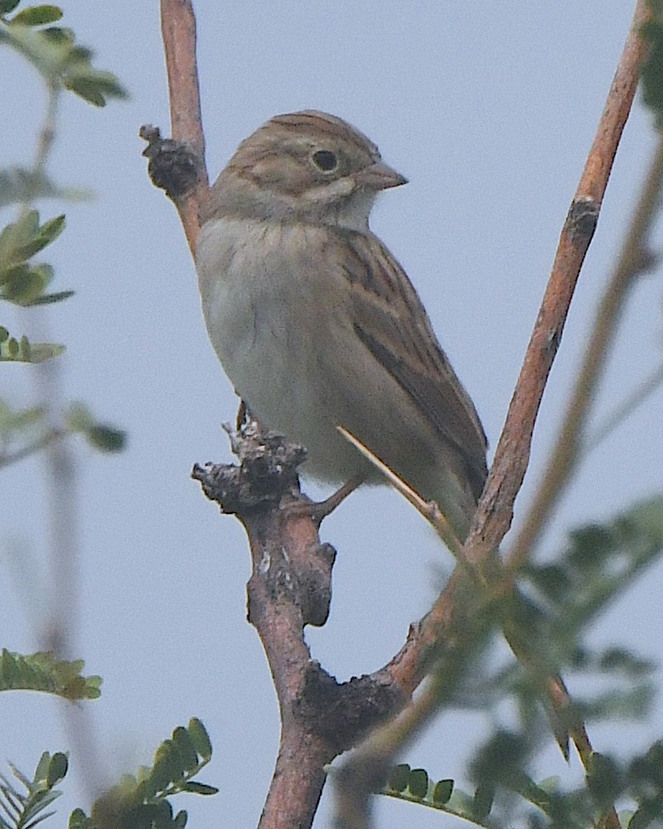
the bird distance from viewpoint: 38.7 centimetres
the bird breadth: 4.6 centimetres
